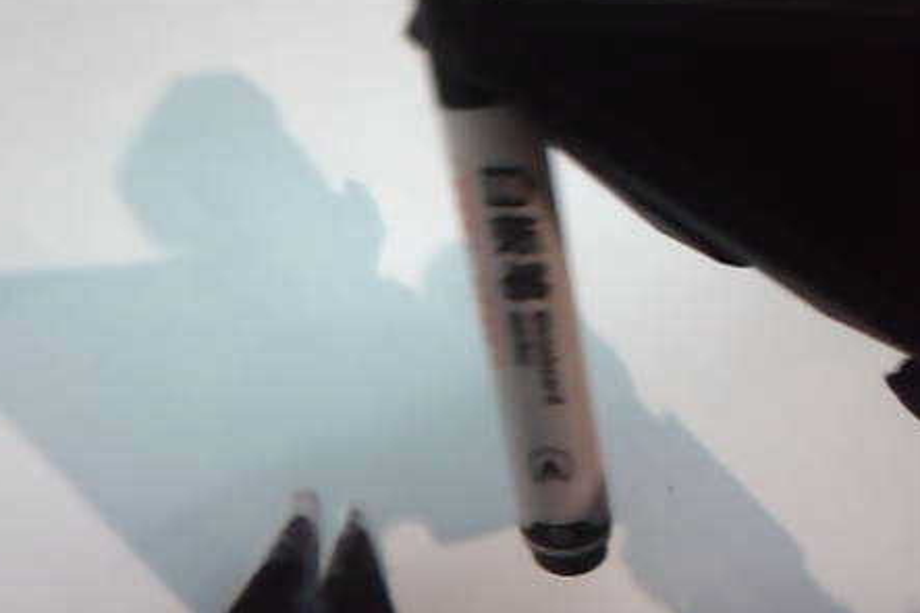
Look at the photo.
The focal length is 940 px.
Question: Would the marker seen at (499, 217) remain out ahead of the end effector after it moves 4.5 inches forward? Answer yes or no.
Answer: no

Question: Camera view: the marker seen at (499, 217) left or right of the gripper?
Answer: right

